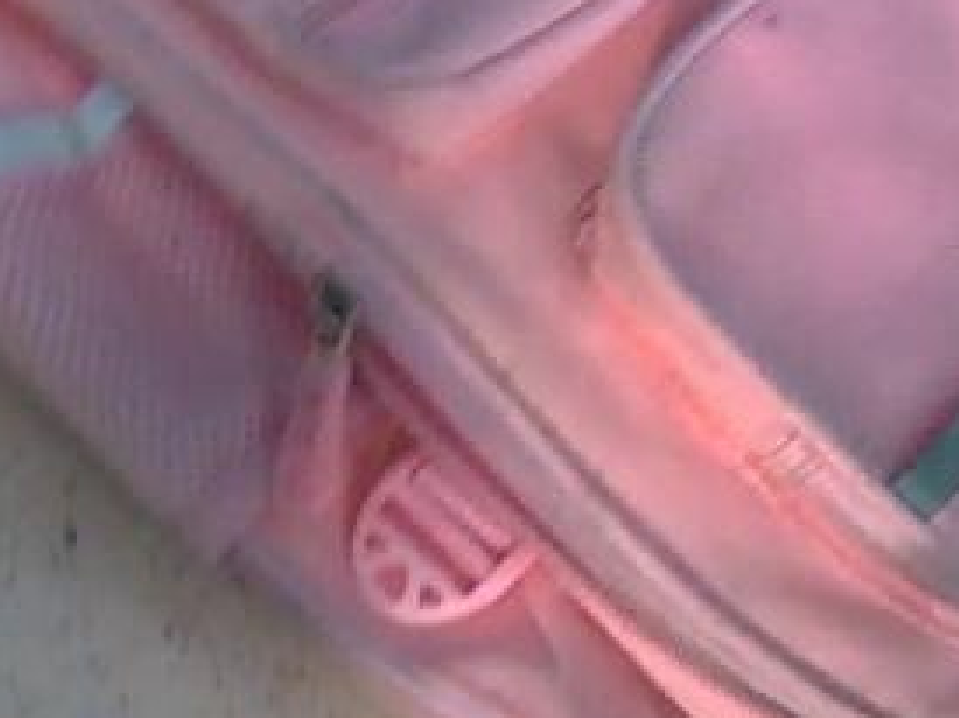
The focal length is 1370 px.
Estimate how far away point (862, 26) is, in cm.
28.3
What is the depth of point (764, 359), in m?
0.24
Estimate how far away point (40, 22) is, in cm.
28.1
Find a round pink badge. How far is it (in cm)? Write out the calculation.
Location: (446, 548)
Edge pixels: (365, 498), (483, 608)
Size in the image = √((483 − 365)² + (608 − 498)²) = 161 px
True size ≈ 3.2 cm
Depth = focal length × true size / size in the image = 1370 × 3.2 / 161 = 27.2 cm
